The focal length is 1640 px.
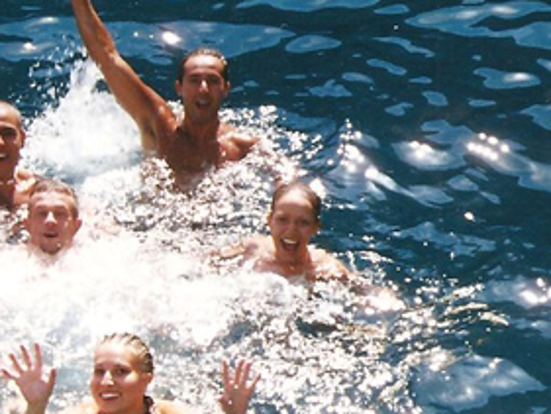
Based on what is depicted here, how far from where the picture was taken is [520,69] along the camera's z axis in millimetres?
11203

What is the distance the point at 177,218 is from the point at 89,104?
1483mm

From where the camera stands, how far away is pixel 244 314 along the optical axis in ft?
29.6

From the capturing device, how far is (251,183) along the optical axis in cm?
1032

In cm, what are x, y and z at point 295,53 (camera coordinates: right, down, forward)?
(14, -107, 1145)

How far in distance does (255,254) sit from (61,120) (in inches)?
84.5

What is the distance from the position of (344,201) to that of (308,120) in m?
0.92

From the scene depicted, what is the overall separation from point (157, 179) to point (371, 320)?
210cm

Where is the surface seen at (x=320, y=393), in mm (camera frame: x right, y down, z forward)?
(223, 938, 8352)

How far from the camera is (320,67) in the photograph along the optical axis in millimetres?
11310

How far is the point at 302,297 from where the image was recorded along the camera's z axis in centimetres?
916

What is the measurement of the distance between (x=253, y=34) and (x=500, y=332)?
12.0 feet

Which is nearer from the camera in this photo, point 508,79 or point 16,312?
point 16,312

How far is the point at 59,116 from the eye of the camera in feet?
36.0

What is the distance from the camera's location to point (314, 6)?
39.2ft

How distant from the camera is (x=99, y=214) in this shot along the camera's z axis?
9.98 meters

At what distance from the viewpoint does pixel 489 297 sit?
29.8ft

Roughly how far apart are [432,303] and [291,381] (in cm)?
105

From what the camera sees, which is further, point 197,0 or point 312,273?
point 197,0

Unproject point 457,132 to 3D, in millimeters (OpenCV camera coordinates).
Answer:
(1154, -476, 10553)

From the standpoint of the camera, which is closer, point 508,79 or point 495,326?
point 495,326
